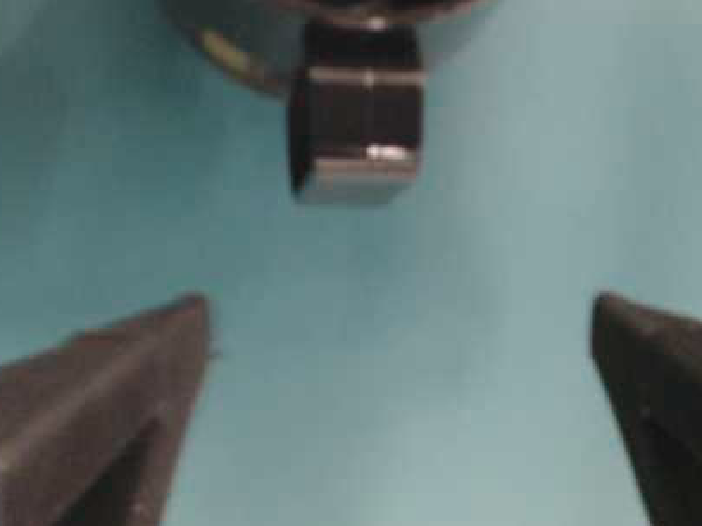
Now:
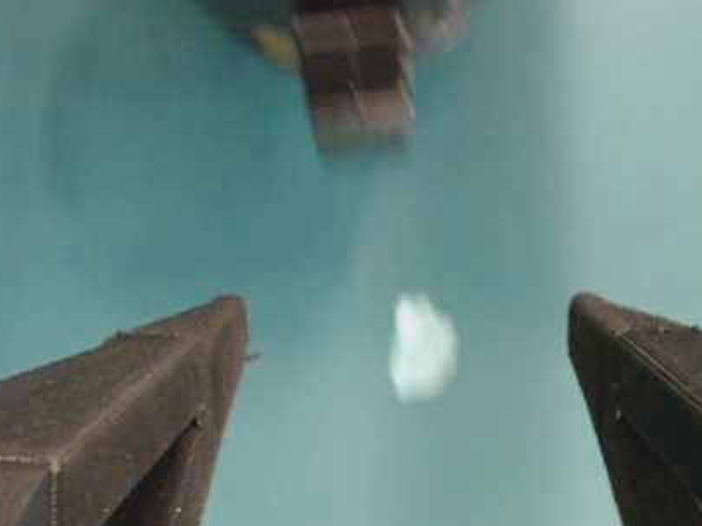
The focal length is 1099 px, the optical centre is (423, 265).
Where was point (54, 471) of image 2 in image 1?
on the gripper
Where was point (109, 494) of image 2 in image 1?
on the gripper
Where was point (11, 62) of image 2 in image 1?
out of view
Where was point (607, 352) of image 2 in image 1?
on the gripper
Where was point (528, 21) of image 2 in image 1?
out of view
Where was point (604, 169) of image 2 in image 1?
out of view
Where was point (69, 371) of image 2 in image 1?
on the gripper
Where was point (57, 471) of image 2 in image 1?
on the gripper
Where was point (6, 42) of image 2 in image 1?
out of view
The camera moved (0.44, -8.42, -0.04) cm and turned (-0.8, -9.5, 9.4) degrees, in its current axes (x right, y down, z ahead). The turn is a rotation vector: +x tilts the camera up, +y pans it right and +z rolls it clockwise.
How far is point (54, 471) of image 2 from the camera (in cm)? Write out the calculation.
Match in image 1: it moves with the camera, so can't triangulate
Estimated depth ~ 9.3 cm
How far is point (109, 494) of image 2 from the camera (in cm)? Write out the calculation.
Match in image 1: it moves with the camera, so can't triangulate
Estimated depth ~ 10.8 cm
